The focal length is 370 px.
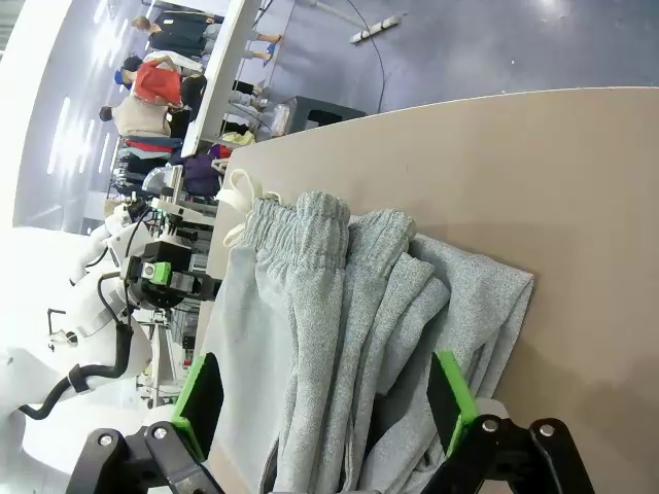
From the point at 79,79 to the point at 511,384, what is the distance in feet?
18.995

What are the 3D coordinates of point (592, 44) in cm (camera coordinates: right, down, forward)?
(82.4, -66.8, 81.4)

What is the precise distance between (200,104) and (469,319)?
177.7cm

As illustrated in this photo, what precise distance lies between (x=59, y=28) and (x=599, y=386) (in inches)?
175.37

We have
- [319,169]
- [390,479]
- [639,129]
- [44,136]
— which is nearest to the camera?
[639,129]

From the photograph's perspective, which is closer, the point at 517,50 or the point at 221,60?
the point at 517,50

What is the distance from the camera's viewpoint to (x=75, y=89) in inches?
155.06

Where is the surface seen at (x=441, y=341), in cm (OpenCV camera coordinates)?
(5.6, 4.1, 17.7)

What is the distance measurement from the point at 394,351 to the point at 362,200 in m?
0.137

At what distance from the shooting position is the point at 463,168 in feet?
0.638

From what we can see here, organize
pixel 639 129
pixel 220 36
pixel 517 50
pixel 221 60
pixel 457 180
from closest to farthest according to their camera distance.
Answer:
pixel 639 129
pixel 457 180
pixel 517 50
pixel 221 60
pixel 220 36

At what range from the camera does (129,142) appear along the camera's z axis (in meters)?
3.341

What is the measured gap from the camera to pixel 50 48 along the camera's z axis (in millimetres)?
2579

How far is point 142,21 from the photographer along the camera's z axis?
10.206ft

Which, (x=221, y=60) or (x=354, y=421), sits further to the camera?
(x=221, y=60)

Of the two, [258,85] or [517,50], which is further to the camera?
[258,85]

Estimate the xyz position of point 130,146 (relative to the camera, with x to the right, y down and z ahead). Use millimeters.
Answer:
(-2032, -1150, 3351)

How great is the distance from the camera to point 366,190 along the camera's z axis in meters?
0.280

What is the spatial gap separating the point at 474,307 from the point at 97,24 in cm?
580.1

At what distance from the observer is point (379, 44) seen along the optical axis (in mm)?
1866

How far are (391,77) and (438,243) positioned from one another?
1.808m

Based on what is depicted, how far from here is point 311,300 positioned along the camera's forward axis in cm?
18.9

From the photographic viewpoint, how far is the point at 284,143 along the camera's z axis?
0.454m
